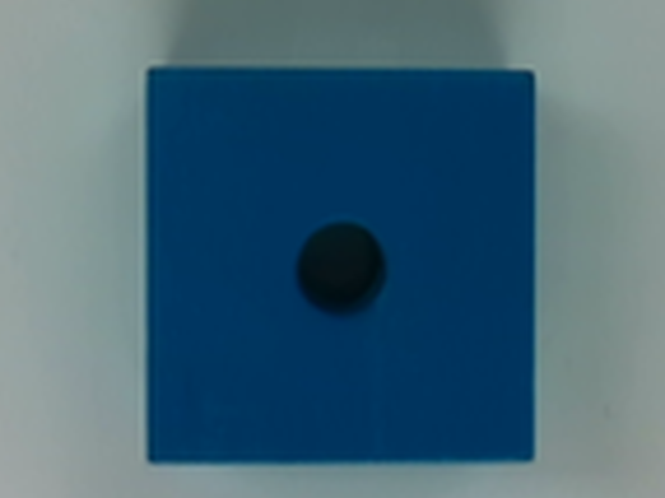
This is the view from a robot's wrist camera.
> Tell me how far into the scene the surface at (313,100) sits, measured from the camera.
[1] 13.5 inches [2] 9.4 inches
2
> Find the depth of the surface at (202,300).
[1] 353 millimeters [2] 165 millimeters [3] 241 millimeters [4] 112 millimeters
3
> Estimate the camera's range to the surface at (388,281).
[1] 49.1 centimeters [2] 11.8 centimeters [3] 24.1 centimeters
3
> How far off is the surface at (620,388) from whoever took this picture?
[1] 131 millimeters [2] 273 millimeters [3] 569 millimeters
2
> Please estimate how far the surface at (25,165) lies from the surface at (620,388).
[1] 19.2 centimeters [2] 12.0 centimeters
2
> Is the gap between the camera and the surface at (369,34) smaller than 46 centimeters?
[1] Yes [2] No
1
